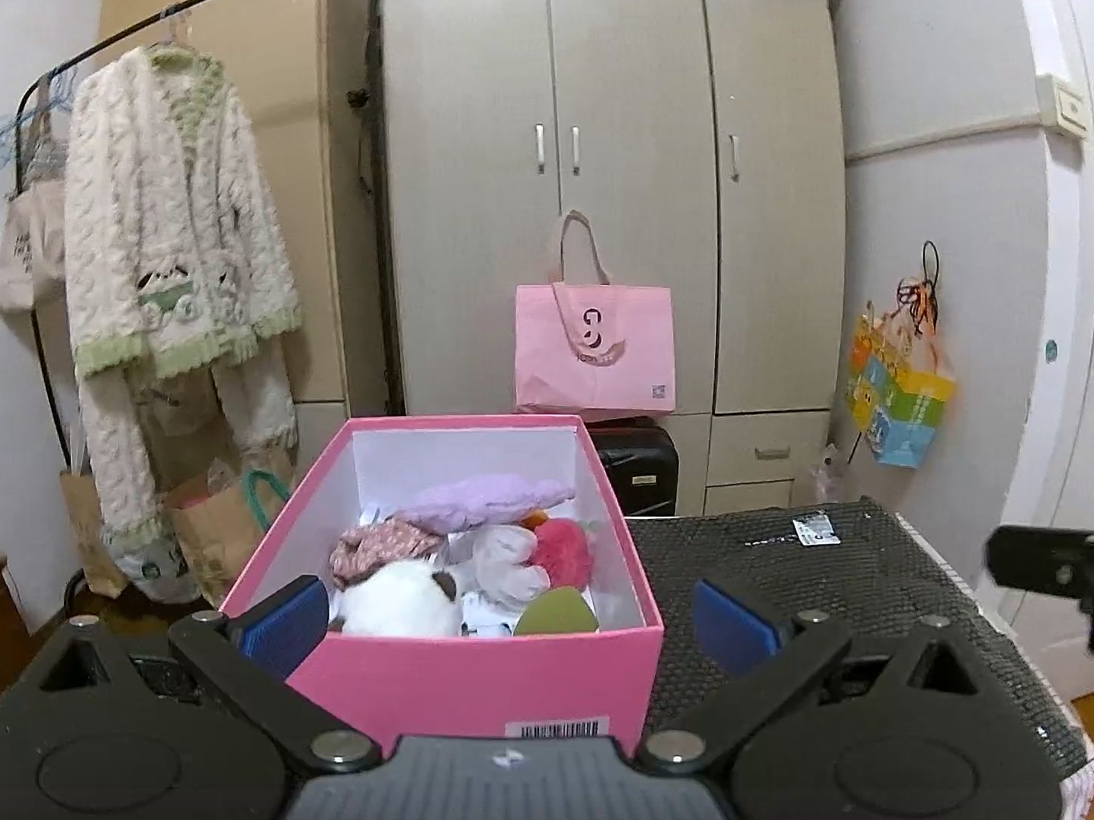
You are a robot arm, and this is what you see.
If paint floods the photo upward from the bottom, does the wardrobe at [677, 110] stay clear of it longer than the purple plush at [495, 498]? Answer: Yes.
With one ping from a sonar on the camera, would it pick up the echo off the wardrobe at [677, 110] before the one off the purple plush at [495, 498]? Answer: No.
